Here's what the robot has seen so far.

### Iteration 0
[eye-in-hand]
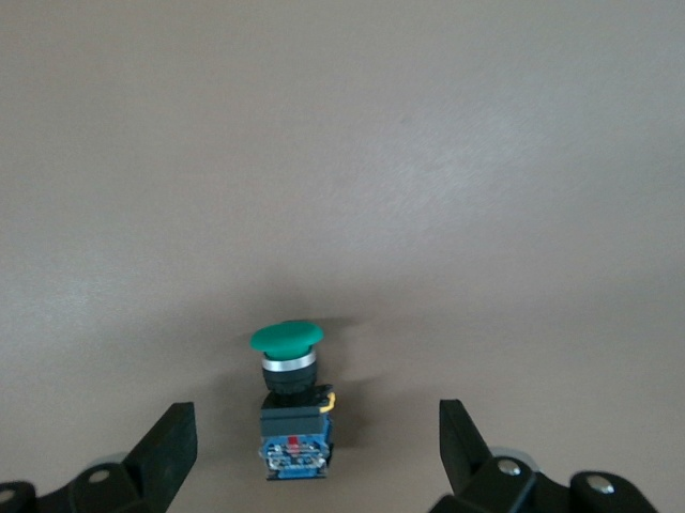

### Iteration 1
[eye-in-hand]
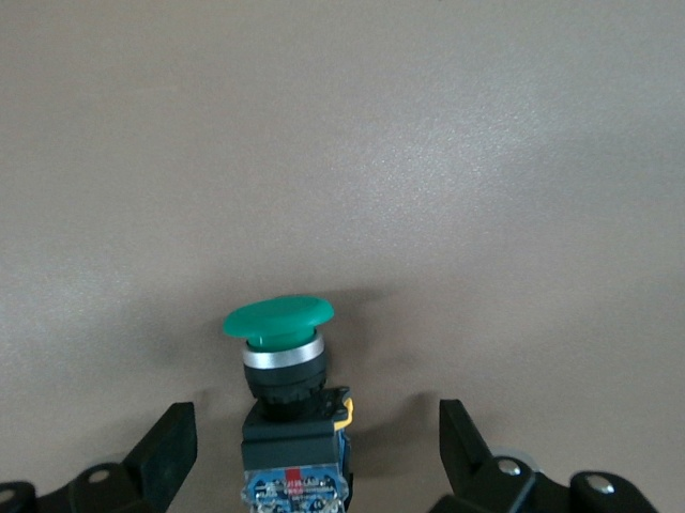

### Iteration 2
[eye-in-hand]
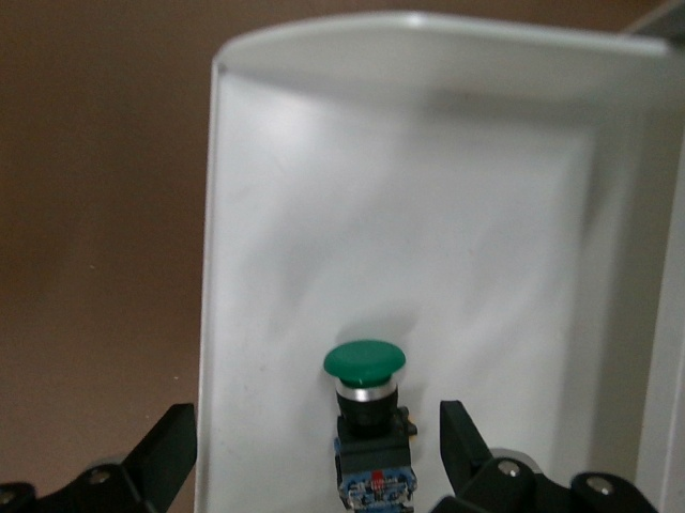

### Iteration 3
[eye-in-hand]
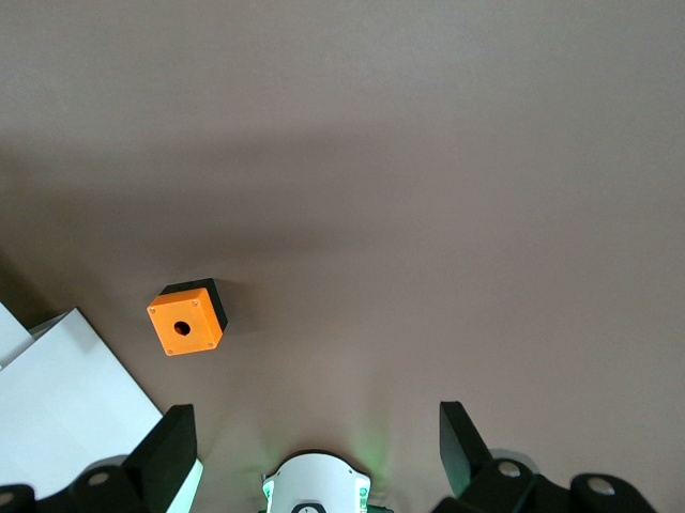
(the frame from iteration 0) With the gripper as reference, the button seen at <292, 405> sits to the left.
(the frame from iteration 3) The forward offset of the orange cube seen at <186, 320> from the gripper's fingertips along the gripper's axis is 0.367 m.
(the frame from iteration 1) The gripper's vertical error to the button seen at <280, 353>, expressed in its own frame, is 0.031 m up.
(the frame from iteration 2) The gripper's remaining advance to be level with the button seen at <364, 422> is 0.023 m.
